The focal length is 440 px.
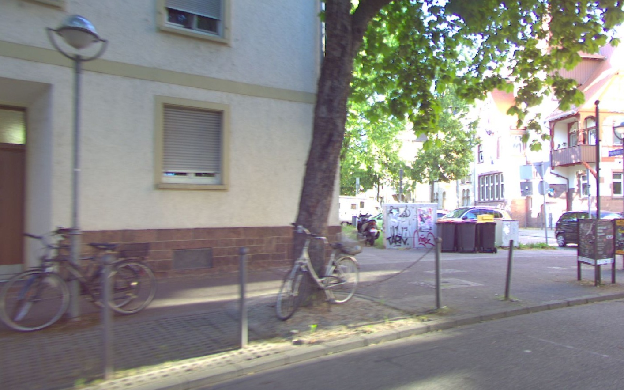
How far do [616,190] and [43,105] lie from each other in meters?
36.8

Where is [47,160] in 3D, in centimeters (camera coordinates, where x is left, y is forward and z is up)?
(460, 805, 58)

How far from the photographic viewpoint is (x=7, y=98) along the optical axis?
26.6 ft

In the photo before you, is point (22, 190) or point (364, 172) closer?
point (22, 190)

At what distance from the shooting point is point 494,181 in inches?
1638

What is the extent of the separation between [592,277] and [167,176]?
29.9 ft

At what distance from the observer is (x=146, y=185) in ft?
28.7

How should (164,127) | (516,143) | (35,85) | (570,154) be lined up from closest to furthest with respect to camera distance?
1. (35,85)
2. (164,127)
3. (570,154)
4. (516,143)

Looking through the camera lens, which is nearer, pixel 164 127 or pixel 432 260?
pixel 164 127

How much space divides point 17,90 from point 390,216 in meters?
11.5

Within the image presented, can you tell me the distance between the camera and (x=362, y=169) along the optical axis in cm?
4299

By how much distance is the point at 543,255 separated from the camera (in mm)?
12808

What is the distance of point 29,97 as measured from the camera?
821cm

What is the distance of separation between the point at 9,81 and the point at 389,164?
3781cm

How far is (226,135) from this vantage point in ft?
31.4

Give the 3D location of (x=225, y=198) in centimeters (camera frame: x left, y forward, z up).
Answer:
(182, 952, -8)

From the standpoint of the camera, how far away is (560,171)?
35337mm

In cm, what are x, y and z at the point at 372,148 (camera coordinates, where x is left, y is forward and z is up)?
(-504, 3617, 370)

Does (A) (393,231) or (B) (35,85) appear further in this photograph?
(A) (393,231)

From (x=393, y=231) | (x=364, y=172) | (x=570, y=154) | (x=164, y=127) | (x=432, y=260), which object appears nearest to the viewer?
(x=164, y=127)

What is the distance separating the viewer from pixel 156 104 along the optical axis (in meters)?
8.89

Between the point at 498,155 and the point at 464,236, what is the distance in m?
29.7

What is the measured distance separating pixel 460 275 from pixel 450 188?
44228mm
